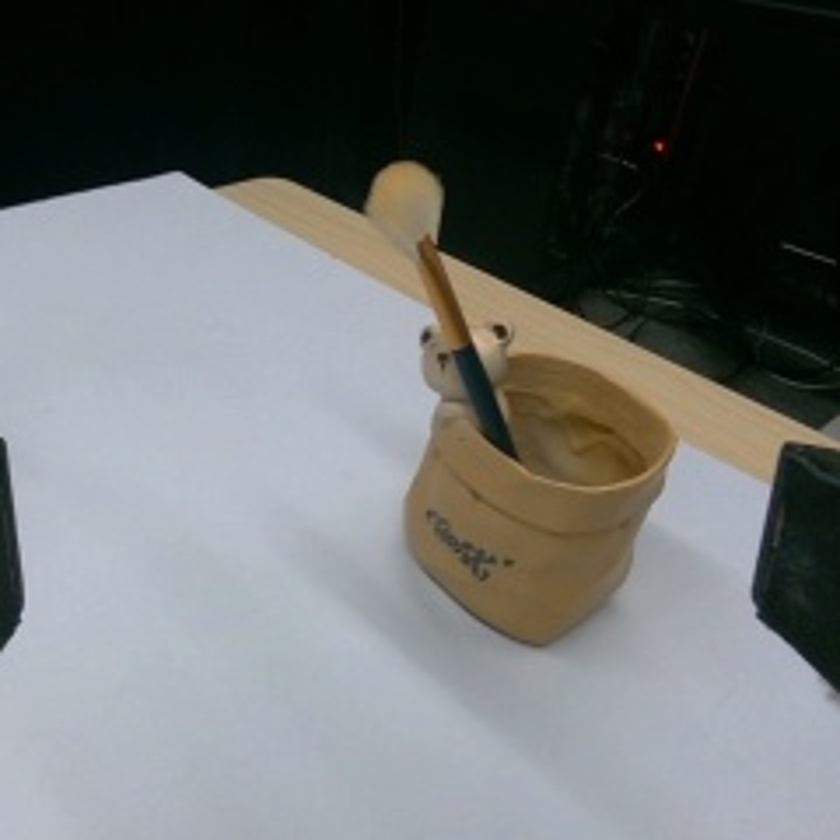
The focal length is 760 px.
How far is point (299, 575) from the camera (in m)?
0.293
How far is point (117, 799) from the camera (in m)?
0.222
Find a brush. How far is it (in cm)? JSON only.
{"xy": [407, 197], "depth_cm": 21.1}
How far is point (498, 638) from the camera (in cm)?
27.2
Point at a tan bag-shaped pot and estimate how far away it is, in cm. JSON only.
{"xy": [519, 526], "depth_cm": 24.0}
